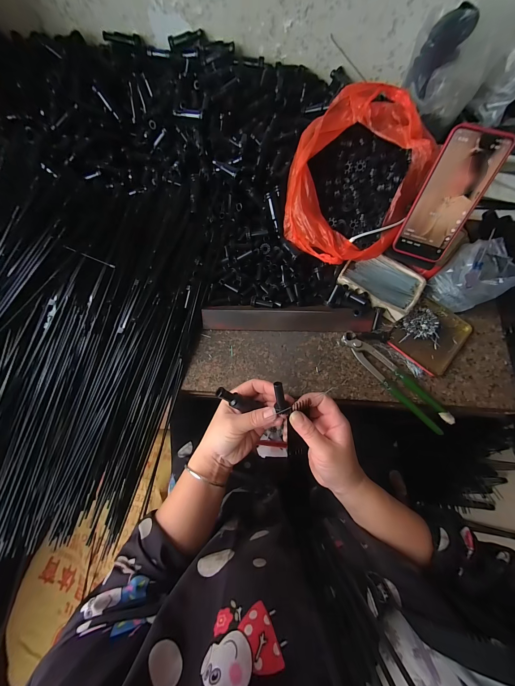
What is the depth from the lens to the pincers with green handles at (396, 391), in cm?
40.1
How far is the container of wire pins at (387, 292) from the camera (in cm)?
44.0
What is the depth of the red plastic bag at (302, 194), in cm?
41.8
